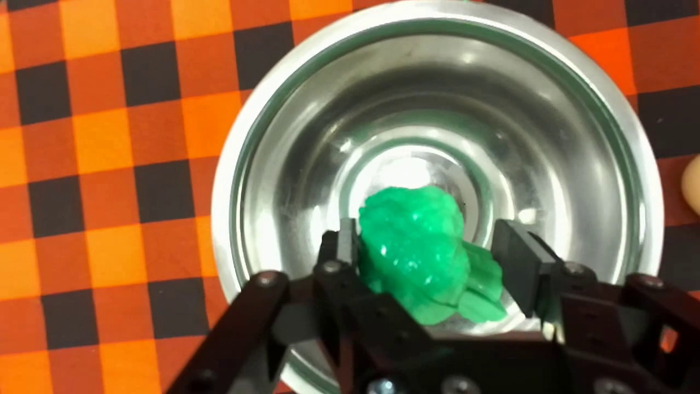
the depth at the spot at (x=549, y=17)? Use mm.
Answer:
248 millimeters
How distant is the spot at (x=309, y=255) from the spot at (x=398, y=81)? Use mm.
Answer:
114 millimeters
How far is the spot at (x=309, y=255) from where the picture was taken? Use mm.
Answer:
245 millimeters
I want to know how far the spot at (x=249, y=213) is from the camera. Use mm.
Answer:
207 millimeters
